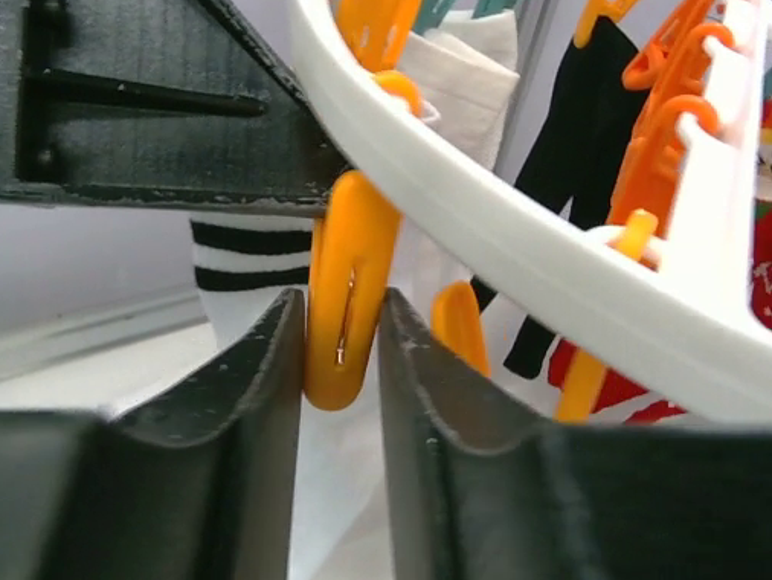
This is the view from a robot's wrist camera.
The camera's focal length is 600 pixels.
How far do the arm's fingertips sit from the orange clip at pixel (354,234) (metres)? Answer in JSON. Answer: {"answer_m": 0.040}
